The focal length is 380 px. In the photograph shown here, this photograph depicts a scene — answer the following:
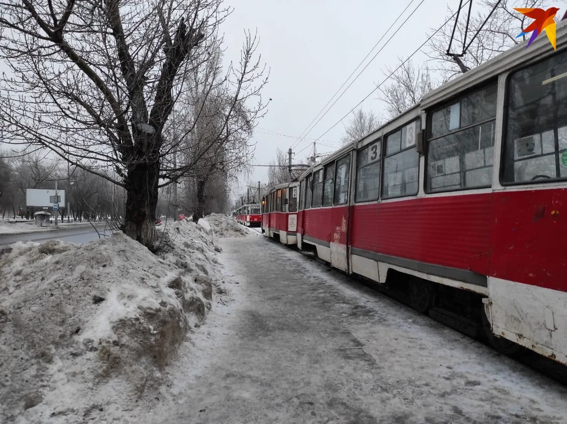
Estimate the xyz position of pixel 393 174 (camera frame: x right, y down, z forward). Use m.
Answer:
(1.72, -0.59, 6.00)

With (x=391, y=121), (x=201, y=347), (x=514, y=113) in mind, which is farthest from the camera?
(x=391, y=121)

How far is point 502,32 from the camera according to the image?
55.0 ft

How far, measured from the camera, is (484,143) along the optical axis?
3.95 meters

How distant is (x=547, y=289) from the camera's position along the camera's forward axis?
2.95 m

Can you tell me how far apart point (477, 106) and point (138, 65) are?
4257 millimetres

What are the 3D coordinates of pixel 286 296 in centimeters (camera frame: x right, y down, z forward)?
(5, 153, 694)

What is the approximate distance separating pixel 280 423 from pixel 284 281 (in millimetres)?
5781

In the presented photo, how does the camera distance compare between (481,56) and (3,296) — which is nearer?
(3,296)

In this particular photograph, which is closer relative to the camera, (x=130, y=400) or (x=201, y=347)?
(x=130, y=400)

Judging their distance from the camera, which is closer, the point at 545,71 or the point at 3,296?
the point at 545,71

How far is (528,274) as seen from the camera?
3.12 m

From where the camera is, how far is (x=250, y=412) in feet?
9.49

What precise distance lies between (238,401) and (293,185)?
573 inches

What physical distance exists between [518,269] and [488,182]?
972mm

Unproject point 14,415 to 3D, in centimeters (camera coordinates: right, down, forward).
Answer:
(-175, 133, 250)

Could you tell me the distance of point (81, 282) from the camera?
3.50 m

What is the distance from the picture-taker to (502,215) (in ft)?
11.3

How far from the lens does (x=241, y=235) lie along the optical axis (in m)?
27.4

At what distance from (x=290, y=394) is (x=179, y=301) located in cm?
167

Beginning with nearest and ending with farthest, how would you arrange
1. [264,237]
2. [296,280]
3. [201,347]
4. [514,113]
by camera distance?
[514,113] → [201,347] → [296,280] → [264,237]

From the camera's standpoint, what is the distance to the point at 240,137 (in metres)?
8.01

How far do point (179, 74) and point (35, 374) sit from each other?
178 inches
